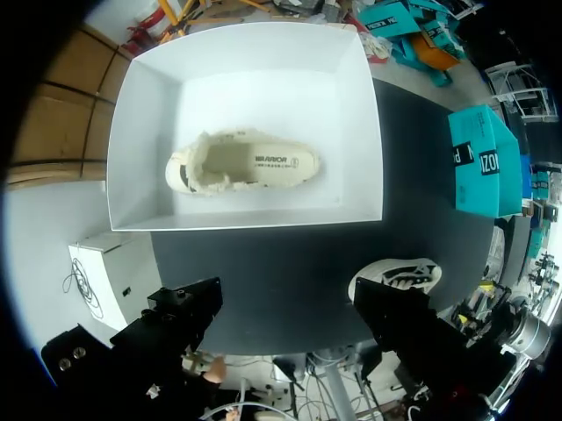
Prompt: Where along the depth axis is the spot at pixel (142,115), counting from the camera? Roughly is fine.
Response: ~0.23 meters.

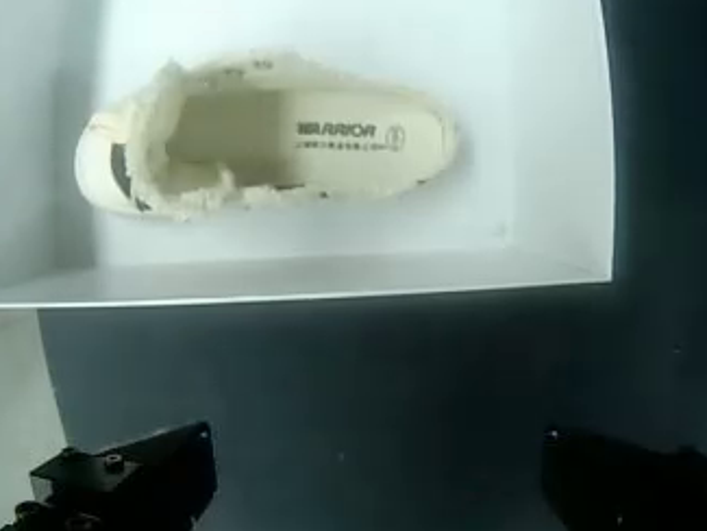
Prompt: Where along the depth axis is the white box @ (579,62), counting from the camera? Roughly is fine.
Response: ~0.23 meters.

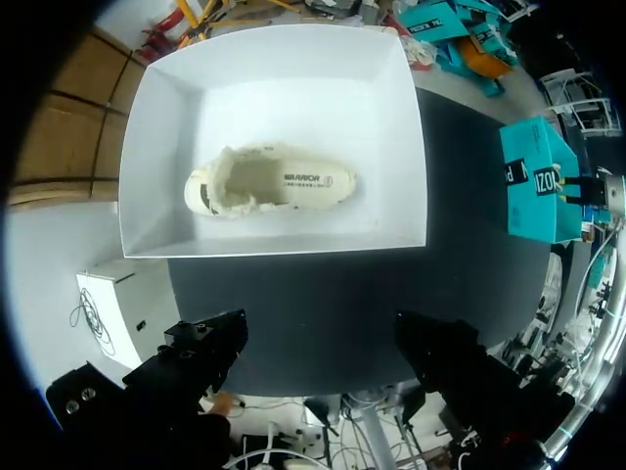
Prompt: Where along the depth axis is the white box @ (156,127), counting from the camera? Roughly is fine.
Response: ~0.23 meters.

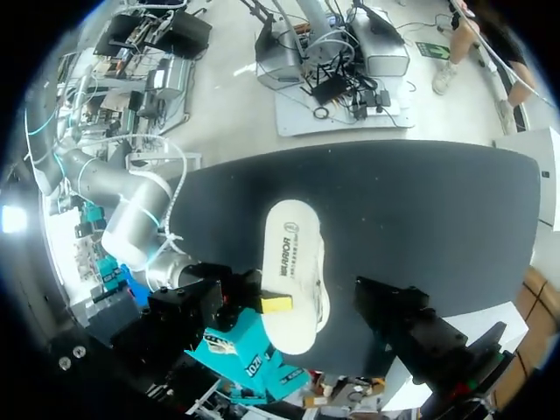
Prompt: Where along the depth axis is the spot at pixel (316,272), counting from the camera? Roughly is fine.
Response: ~0.20 meters.

